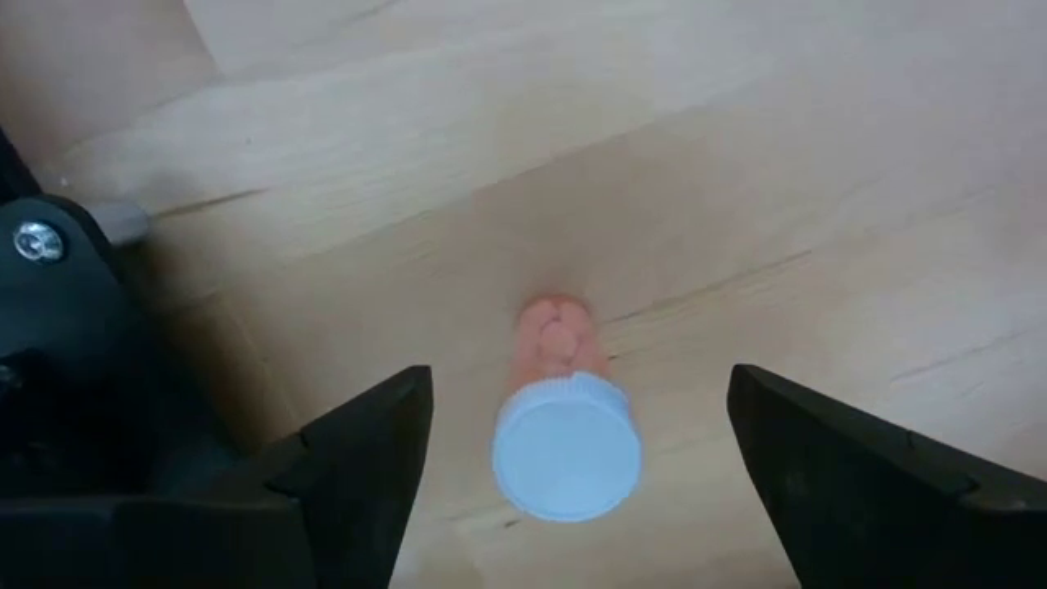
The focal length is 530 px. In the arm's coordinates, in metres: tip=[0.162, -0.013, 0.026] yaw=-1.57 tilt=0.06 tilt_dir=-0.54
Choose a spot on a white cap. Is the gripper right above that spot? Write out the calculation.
White cap: pixel (563, 445)
Spot straight below the gripper: (577, 391)
Gap right in the image: about -0.005 m
Gap up in the image: about -0.001 m
Image right, in the arm's axes = (cos(yaw), sin(yaw)) = (cos(-1.57), sin(-1.57)) = (0.001, -1.000)
Image up, in the arm's axes = (-sin(yaw), cos(yaw)) = (1.000, 0.001)
Move = gap right * image right + gap up * image up = -0.005 * (0.001, -1.000) + (-0.001) * (1.000, 0.001) = (-0.001, 0.005) m
Goal = tip + move = (0.162, -0.013) + (-0.001, 0.005) = (0.161, -0.008) m
Length of the move = sqrt((-0.001)^2 + 0.005^2) = 0.005 m
Lined up (within 0.02 m)? 0.005 < 0.02, so yes
